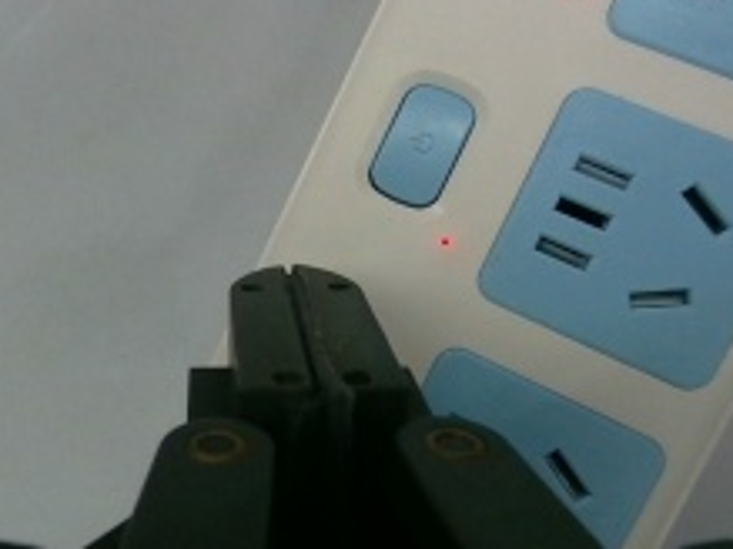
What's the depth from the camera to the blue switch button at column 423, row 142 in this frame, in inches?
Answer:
Roughly 4.5 in.
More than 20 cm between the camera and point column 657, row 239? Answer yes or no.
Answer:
No.
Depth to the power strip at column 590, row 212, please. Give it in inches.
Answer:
4.4 in.
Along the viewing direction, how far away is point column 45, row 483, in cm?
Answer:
Looks like 14.6 cm.
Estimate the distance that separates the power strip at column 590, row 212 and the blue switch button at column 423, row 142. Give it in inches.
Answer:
About 1.0 in.
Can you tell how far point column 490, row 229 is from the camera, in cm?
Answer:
It's about 11.4 cm away.
